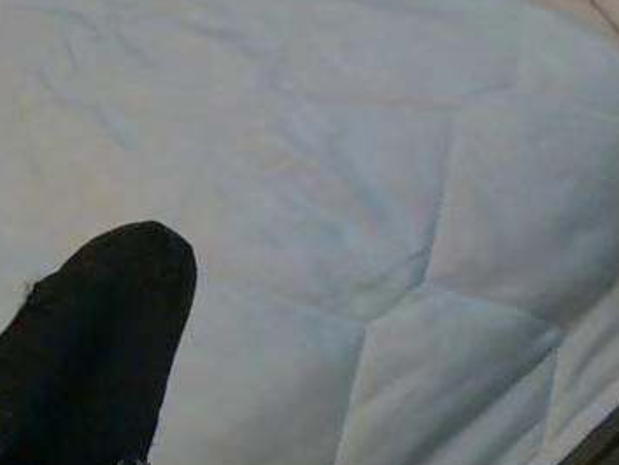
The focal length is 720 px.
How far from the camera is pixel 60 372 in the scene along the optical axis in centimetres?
6.7

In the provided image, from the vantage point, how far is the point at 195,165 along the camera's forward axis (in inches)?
14.15

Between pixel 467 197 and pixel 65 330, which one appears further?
pixel 467 197

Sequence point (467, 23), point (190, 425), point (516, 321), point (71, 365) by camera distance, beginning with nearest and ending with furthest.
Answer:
point (71, 365) → point (190, 425) → point (516, 321) → point (467, 23)

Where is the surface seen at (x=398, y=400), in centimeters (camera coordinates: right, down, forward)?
(4.0, 7.5, 32.1)

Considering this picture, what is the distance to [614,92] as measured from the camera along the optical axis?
1.163ft

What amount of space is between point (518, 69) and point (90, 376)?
334 millimetres

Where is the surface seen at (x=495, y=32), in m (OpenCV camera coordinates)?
(0.100, -0.107, 0.376)

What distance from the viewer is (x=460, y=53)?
0.373 meters

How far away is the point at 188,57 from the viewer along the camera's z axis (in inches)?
16.02

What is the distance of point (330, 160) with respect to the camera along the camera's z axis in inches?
13.78

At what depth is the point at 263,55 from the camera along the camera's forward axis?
1.302 ft

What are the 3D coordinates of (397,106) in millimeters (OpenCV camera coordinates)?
(45, -64, 362)

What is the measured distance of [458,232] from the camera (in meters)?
0.335

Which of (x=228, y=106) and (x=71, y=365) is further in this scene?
(x=228, y=106)

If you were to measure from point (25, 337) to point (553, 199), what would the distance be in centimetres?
30.9

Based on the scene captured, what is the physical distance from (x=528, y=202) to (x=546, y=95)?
59 millimetres

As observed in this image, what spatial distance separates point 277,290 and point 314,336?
0.085 feet

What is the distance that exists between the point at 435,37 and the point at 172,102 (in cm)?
14.6

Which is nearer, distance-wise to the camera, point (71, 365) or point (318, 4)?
point (71, 365)

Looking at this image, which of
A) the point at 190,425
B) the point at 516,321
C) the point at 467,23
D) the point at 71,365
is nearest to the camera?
the point at 71,365

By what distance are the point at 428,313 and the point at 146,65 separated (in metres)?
0.213

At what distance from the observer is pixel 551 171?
0.344 metres
